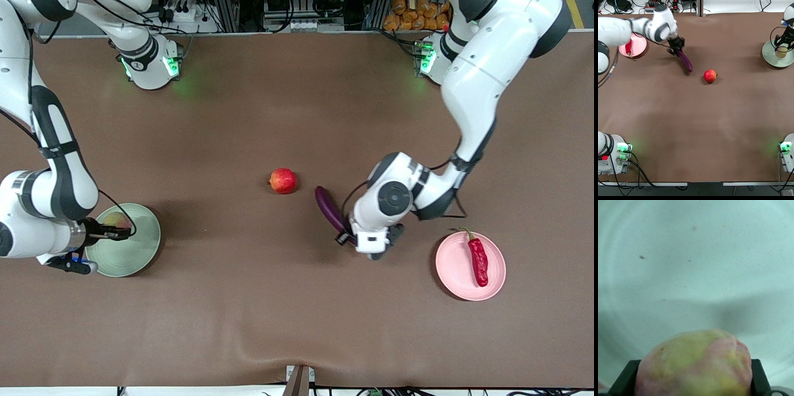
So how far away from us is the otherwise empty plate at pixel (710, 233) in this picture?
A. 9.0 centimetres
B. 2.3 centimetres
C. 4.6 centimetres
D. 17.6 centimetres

D

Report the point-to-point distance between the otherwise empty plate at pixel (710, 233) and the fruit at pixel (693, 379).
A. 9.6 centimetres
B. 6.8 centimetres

A

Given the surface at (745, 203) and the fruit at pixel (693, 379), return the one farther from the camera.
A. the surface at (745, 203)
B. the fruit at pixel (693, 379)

A

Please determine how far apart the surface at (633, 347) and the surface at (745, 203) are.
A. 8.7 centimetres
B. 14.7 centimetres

B

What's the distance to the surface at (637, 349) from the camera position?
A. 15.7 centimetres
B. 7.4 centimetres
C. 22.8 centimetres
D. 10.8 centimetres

C

